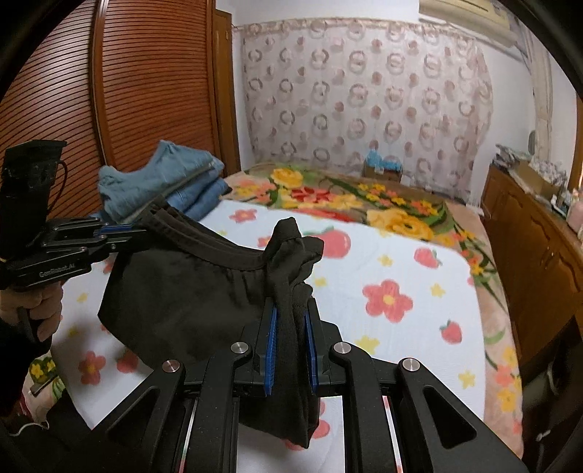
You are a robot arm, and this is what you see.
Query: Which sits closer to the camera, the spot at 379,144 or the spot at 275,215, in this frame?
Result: The spot at 275,215
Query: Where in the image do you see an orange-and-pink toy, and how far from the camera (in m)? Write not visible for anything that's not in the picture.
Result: not visible
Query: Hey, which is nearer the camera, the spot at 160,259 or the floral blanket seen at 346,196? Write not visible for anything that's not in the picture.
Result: The spot at 160,259
